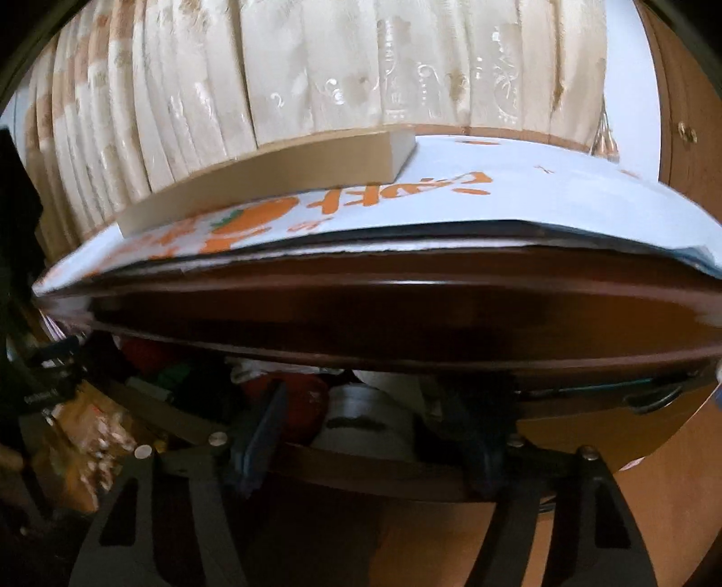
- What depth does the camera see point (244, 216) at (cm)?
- 15.1 centimeters
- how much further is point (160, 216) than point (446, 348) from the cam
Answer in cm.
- 12.5 centimeters
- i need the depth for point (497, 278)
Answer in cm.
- 7.6 centimeters
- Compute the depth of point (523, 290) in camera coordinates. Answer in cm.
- 7.5 centimeters
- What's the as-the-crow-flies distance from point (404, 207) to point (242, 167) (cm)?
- 14.1 centimeters
